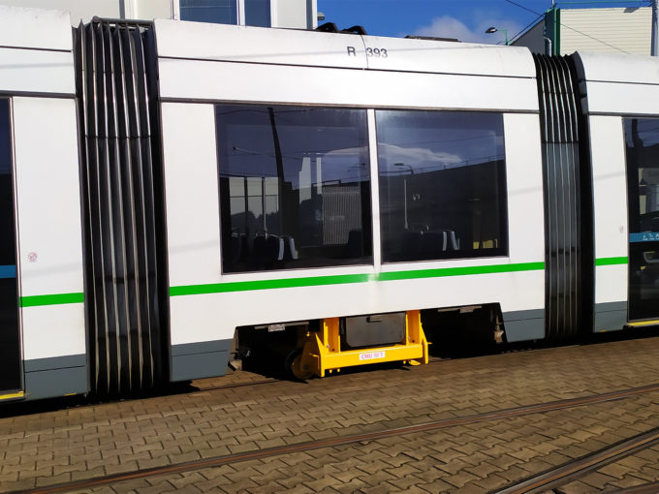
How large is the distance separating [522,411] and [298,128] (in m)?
3.39

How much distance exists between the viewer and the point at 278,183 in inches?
248

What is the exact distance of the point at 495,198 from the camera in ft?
23.8

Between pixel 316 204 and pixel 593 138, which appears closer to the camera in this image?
pixel 316 204

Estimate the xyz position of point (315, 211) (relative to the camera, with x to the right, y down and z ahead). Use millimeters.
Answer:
(-142, -354, 6417)

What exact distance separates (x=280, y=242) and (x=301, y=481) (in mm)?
2566

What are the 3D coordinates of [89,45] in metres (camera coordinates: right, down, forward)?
(-2.18, -1.84, 5.76)

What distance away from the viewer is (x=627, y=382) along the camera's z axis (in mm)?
6743

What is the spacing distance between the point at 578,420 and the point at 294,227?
309cm

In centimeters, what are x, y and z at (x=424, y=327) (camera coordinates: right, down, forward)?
(124, 106, 842)

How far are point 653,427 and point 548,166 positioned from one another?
127 inches

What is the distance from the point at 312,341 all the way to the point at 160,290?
1.66 m

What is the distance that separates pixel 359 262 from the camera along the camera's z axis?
656 centimetres

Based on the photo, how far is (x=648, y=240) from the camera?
26.2 feet

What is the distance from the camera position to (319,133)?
6.45 meters

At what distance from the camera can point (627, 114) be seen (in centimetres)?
786

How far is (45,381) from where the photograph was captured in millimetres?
5393

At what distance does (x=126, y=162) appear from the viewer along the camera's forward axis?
5.72m

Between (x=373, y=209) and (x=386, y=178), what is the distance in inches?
14.7

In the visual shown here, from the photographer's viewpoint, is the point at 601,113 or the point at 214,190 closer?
the point at 214,190

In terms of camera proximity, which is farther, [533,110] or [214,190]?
[533,110]
